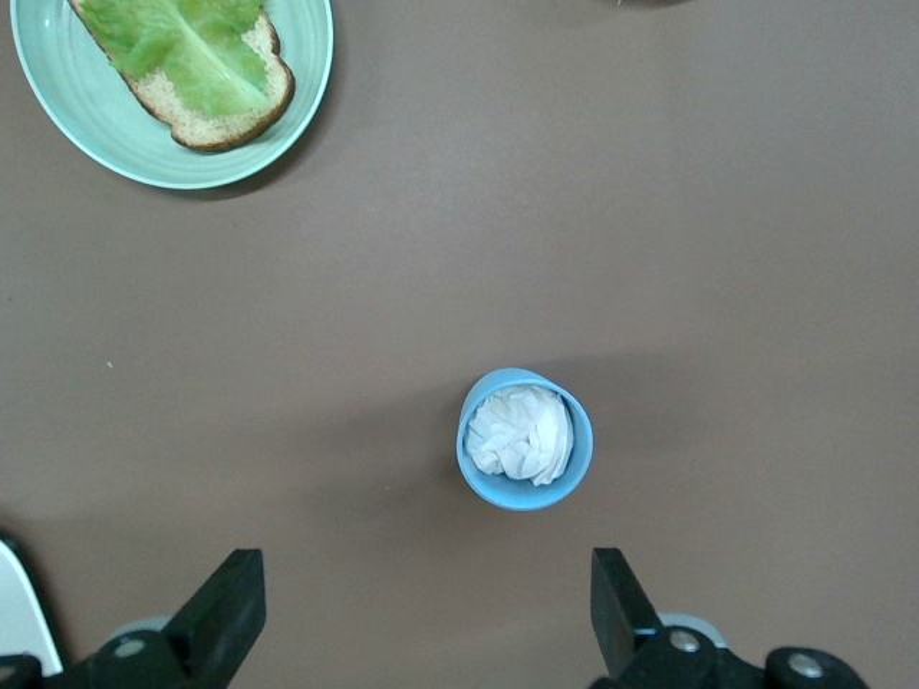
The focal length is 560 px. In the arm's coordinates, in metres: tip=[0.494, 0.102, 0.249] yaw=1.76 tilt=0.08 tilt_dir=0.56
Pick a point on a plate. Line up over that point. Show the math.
Plate: pixel (75, 82)
Spot straight below the gripper: (440, 377)
Gap right in the image ~ -0.237 m
Gap up in the image ~ 0.211 m
Image right, in the arm's axes = (cos(yaw), sin(yaw)) = (cos(1.76), sin(1.76)) = (-0.188, 0.982)
Image up, in the arm's axes = (-sin(yaw), cos(yaw)) = (-0.982, -0.188)
Move = gap right * image right + gap up * image up = -0.237 * (-0.188, 0.982) + 0.211 * (-0.982, -0.188) = (-0.163, -0.272) m
Target = tip + move = (0.494, 0.102) + (-0.163, -0.272) = (0.331, -0.170) m
Length of the move = sqrt((-0.163)**2 + (-0.272)**2) = 0.317 m
Lined up to begin with (within 0.02 m)? 0.317 >= 0.02, so no
